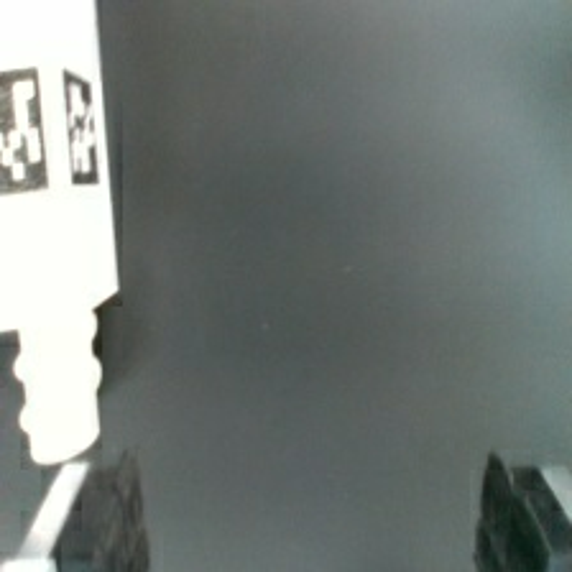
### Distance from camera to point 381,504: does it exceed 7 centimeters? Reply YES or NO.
YES

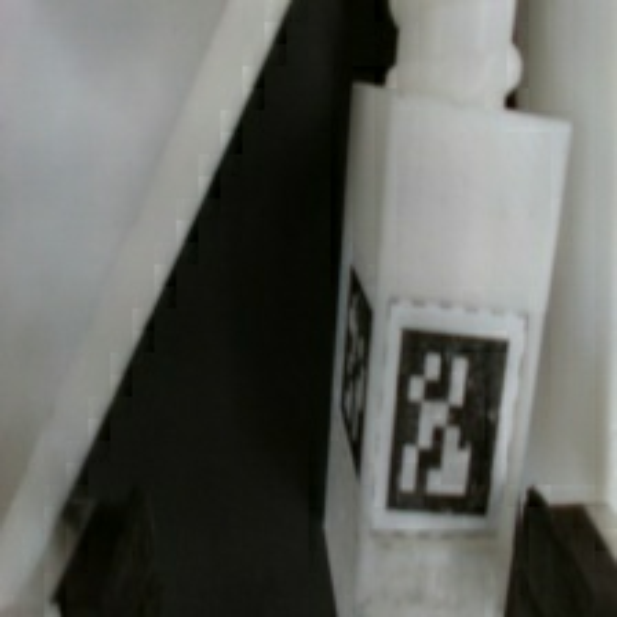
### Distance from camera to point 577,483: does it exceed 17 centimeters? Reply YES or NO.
NO

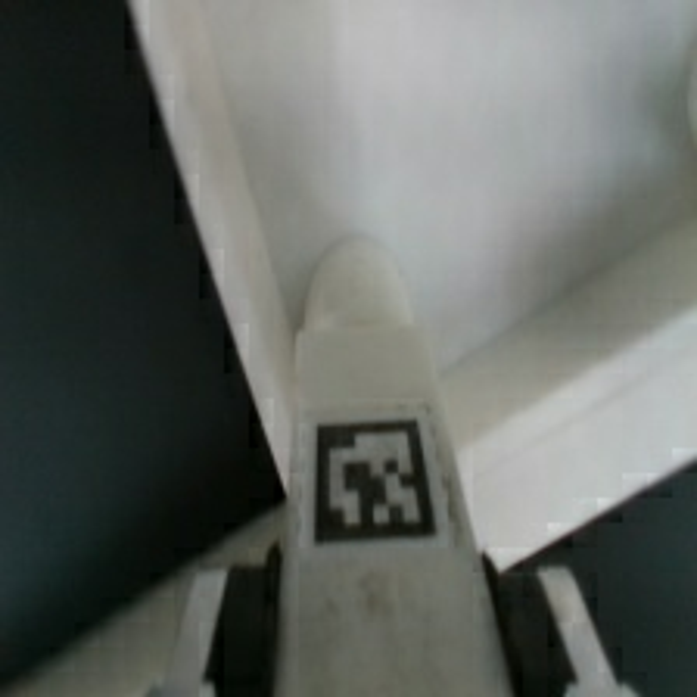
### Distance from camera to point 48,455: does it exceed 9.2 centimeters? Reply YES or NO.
YES

